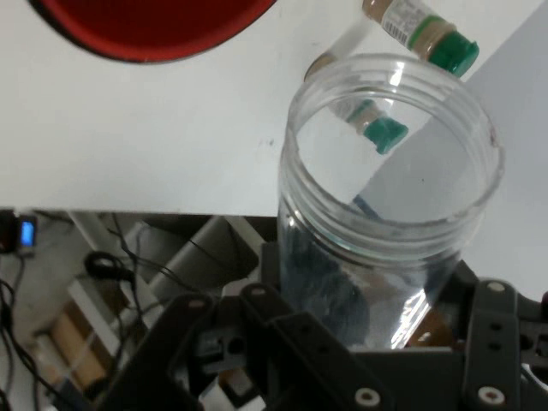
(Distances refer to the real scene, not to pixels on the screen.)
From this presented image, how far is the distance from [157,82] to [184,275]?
1.200m

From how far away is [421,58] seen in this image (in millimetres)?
430

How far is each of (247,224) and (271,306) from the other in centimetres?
118.1

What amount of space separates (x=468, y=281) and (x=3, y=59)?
238mm

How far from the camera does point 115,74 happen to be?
31.5cm

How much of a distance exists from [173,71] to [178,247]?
141.8cm

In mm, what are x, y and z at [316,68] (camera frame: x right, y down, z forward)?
(37, -123, 464)

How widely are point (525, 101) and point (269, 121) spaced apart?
73.7 cm

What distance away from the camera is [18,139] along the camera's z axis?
11.91 inches

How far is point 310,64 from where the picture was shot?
46.7 centimetres

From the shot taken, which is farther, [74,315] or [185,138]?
[74,315]

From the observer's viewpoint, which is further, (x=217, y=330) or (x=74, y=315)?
(x=74, y=315)

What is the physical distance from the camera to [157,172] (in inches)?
16.87

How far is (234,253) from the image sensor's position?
150.5 cm

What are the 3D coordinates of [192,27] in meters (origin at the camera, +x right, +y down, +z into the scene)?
(-0.040, -0.087, 0.256)

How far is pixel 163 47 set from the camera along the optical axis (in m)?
0.243

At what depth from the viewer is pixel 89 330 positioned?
157.1 centimetres

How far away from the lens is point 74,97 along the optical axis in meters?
0.307

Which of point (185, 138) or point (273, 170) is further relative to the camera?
point (273, 170)

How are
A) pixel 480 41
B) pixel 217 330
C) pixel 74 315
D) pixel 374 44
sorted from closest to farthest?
pixel 217 330 < pixel 374 44 < pixel 480 41 < pixel 74 315

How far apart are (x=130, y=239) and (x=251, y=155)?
1152 millimetres

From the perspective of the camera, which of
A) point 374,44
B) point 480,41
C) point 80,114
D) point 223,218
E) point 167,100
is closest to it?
point 80,114

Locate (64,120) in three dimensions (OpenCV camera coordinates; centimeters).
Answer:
(-12.7, -5.1, 31.6)
